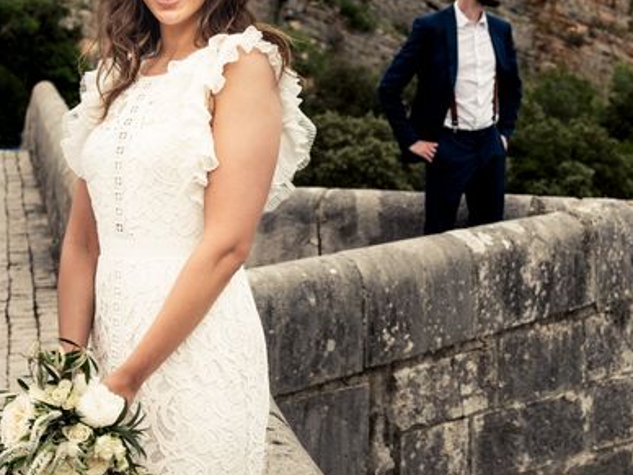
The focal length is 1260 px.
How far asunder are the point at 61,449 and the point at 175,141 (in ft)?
1.99

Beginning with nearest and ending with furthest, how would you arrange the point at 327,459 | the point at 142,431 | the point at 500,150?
the point at 142,431, the point at 327,459, the point at 500,150

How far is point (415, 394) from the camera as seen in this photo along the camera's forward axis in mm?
5374

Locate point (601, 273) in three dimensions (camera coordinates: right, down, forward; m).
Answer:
(1.41, 0.18, 6.22)

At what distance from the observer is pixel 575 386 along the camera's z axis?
6141 mm

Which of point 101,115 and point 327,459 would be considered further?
point 327,459

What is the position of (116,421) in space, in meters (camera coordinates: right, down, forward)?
(-0.36, 0.33, 2.29)

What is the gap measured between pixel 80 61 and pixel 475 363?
307cm

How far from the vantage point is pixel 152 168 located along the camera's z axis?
2.44m

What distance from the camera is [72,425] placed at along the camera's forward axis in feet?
7.47

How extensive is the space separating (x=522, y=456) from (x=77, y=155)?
142 inches

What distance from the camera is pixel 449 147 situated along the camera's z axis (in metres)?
6.07

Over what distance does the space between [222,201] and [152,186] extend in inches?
6.0

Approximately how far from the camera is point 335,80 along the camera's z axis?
31.3 m

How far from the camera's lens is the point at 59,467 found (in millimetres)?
2285

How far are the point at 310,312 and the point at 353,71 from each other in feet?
90.2

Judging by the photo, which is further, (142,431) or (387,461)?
(387,461)

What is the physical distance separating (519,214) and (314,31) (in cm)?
4041

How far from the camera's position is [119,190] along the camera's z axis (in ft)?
8.21

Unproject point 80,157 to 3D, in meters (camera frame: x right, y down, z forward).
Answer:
(-0.51, -0.17, 2.75)

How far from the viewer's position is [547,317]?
5.99 m

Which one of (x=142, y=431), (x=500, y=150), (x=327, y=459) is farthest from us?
(x=500, y=150)
